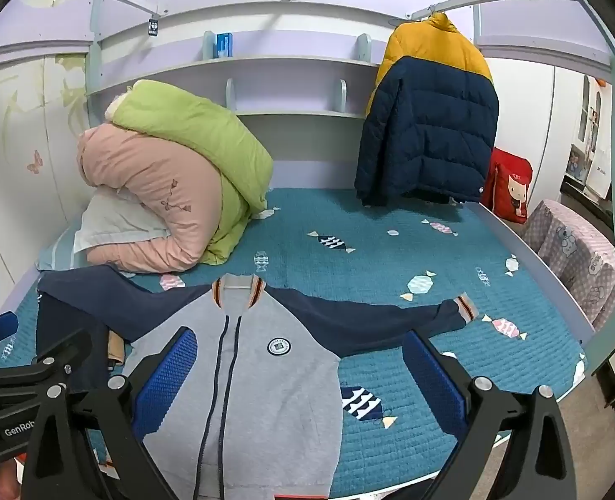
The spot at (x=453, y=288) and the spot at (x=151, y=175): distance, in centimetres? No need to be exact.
~90cm

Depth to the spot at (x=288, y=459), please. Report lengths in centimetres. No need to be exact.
~31cm

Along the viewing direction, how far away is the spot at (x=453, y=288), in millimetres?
~663mm

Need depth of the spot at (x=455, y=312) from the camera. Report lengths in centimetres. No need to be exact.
~56cm

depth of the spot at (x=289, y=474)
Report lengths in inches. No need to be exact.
~11in

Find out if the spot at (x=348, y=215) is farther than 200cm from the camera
no

